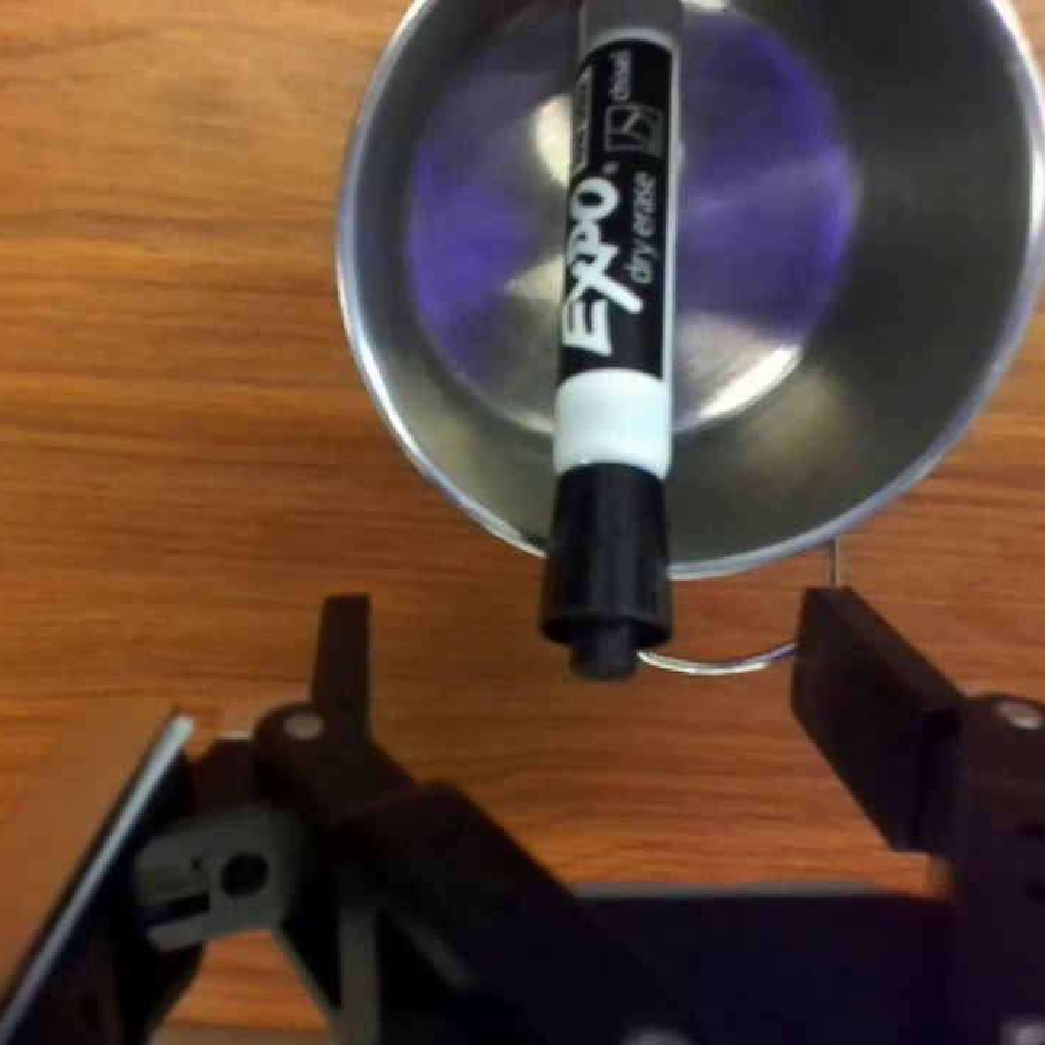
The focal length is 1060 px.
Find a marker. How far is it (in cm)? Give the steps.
Location: (614, 415)
Endpoints: (561, 338), (671, 340)
Apparent size = sqrt((671 - 561)^2 + (340 - 338)^2) = 110 px
Physical size: about 1.5 cm
Distance from the camera = focal length * physical size / apparent size = 1060 * 1.5 / 110 = 14.5 cm
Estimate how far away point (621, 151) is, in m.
0.15
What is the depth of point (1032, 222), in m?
0.13
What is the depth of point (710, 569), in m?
0.16
